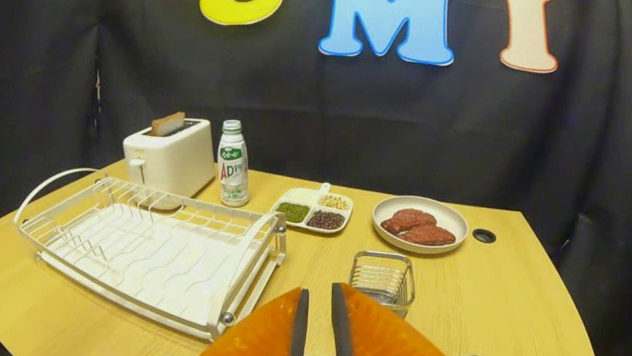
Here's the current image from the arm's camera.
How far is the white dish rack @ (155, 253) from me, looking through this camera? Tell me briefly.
Around 44.9 cm.

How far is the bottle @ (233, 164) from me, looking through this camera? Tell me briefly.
Around 59.8 cm.

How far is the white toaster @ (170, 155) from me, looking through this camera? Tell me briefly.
Around 54.3 cm.

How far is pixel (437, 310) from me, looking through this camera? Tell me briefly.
Around 37.7 cm.

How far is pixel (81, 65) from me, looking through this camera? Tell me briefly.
Around 79.0 cm.

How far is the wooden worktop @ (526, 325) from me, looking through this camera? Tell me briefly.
Around 31.7 cm.

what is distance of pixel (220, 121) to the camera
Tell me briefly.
About 85.2 cm.

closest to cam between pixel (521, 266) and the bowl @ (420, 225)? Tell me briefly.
Looks like pixel (521, 266).

